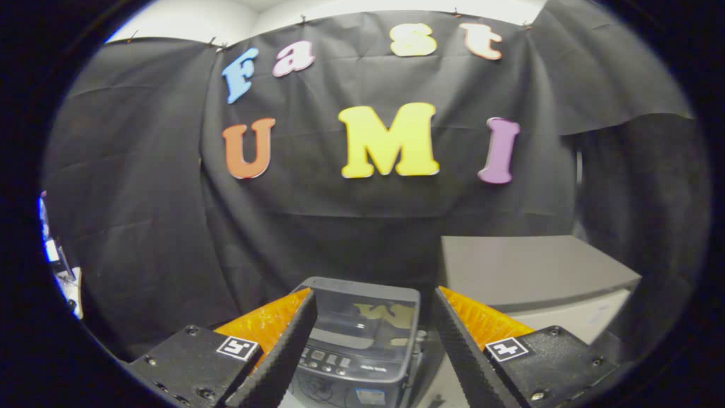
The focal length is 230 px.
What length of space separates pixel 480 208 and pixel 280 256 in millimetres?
812

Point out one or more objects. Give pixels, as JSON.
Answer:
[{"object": "black cloth wall", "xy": [133, 229]}, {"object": "washing machine", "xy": [358, 349]}, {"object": "low cabinet", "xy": [527, 272]}]

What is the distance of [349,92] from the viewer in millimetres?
744

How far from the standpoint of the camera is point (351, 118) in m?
0.759

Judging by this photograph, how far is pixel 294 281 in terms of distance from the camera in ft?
2.904

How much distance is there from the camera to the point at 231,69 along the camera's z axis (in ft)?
2.669

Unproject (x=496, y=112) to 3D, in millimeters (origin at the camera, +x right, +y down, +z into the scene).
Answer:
(492, -392, 667)

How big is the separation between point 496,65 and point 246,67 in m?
1.140

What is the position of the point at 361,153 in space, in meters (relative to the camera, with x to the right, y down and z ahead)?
(-0.004, -0.200, 0.770)

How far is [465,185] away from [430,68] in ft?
1.742

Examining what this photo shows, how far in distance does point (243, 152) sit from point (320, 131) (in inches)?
14.53

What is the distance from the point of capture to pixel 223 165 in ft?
2.878

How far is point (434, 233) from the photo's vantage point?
768 millimetres

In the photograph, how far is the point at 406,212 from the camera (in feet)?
2.540

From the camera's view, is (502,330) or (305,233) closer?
(502,330)

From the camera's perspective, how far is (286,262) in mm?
880
